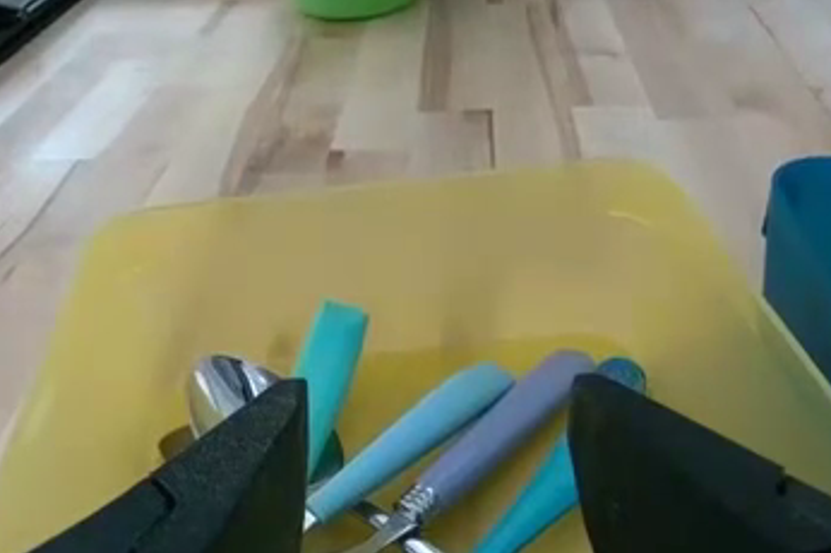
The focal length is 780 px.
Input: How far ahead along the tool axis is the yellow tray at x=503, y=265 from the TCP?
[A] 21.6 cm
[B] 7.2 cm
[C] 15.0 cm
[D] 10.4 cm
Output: C
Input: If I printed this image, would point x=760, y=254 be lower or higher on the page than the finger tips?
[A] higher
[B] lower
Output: A
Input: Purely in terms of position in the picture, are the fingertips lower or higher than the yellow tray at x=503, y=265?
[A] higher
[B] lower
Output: B
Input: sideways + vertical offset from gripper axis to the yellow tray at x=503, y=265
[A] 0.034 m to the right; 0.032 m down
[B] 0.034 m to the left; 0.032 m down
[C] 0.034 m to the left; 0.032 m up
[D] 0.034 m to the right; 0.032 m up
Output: A
